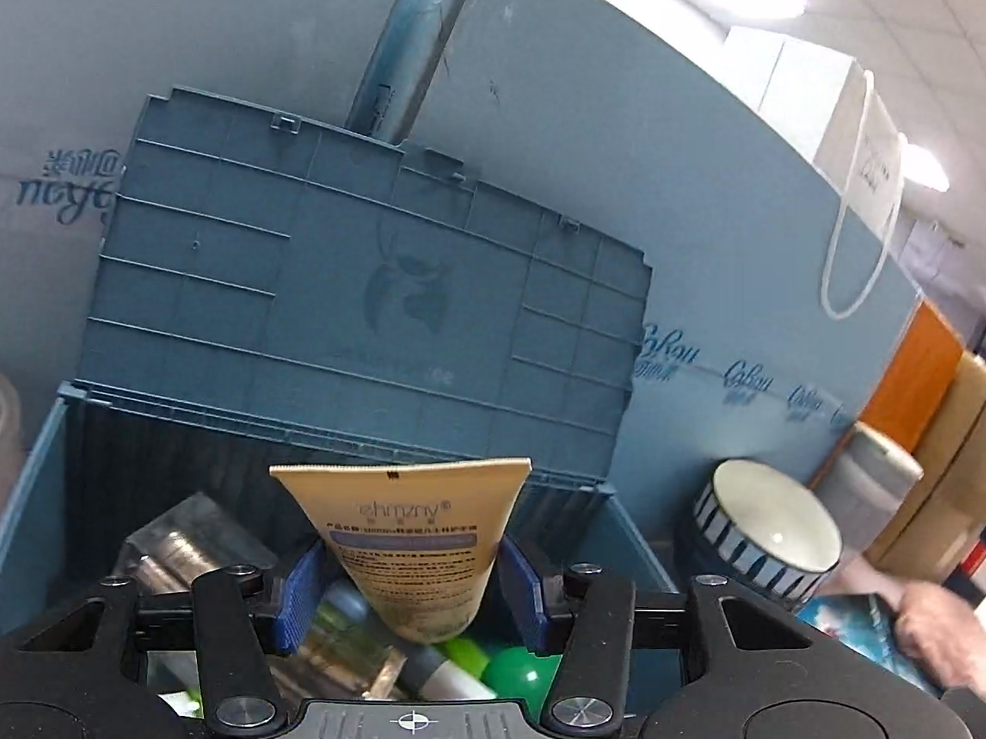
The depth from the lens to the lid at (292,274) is 175 millimeters.
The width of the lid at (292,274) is 99 millimeters.
